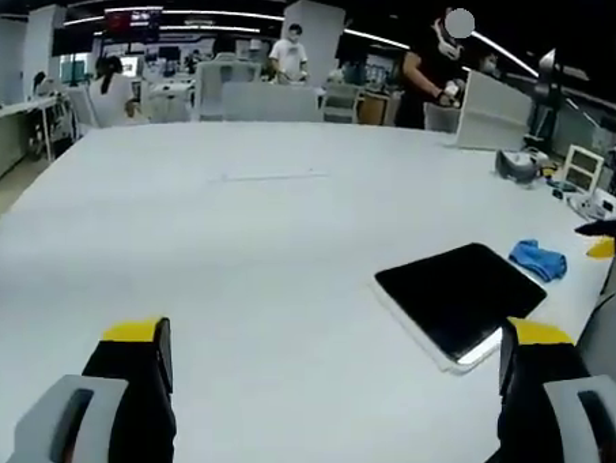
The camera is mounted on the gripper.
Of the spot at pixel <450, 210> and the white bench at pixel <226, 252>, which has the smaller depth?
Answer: white bench at pixel <226, 252>
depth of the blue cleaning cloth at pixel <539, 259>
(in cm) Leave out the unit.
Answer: 37.5
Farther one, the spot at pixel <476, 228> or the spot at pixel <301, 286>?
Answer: spot at pixel <476, 228>
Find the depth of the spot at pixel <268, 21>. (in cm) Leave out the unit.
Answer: 419.2
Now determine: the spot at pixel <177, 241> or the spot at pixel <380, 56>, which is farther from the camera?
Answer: spot at pixel <380, 56>
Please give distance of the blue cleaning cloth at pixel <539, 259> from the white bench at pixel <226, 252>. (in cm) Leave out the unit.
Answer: 50.5
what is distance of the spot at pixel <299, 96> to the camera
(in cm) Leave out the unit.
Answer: 124.2
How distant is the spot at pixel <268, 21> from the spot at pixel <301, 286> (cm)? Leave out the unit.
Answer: 550.0
